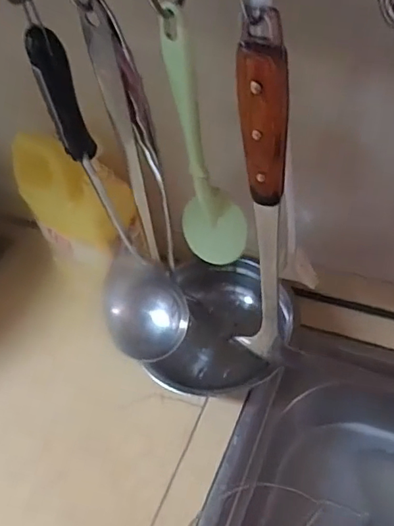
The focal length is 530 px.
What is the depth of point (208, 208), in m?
0.326
